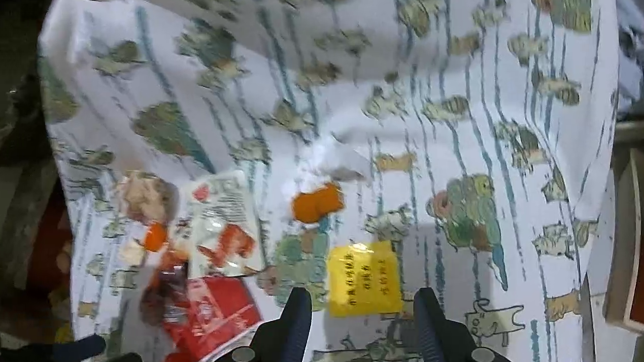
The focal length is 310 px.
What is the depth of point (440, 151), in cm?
29.7
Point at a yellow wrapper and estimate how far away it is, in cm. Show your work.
Pixel: (363, 272)
Edges: (328, 281), (399, 276)
Span in the image = √((399 − 328)² + (281 − 276)²) = 71 px
Physical span ≈ 5.8 cm
Distance from the camera = focal length × physical span / span in the image = 310 × 5.8 / 71 = 25.3 cm
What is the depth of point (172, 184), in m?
0.313
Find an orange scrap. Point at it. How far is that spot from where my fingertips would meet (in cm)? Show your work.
Where the fingertips would meet: at (364, 301), depth ≈ 12.9 cm
Orange scrap: at (312, 206), depth ≈ 27.1 cm
Forward = object depth − fingertip depth = 27.1 − 12.9 = 14.2 cm
Right of the fingertips ≈ -4.4 cm
Down from the fingertips ≈ -4.4 cm
Total distance = √(forward² + right² + down²) = √(14.2² + (-4.4)² + (-4.4)²) = 15.5 cm
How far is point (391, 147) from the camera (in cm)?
30.3
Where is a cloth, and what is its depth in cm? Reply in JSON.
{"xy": [433, 21], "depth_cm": 21.9}
